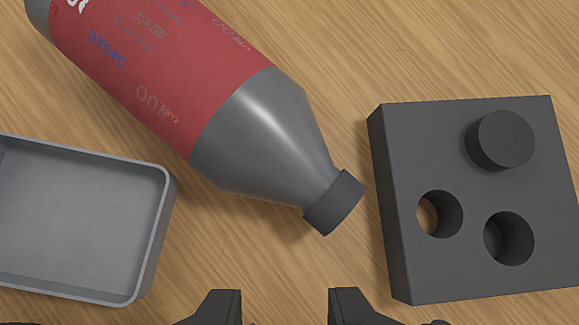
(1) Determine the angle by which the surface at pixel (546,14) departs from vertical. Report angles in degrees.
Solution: 90 degrees.
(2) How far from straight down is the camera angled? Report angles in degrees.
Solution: 13 degrees.
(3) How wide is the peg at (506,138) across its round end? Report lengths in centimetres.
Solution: 2.9 cm.
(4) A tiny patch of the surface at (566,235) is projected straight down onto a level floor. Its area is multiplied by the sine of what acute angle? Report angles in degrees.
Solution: 90 degrees.
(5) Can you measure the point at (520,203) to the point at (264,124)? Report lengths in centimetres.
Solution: 13.8 cm.
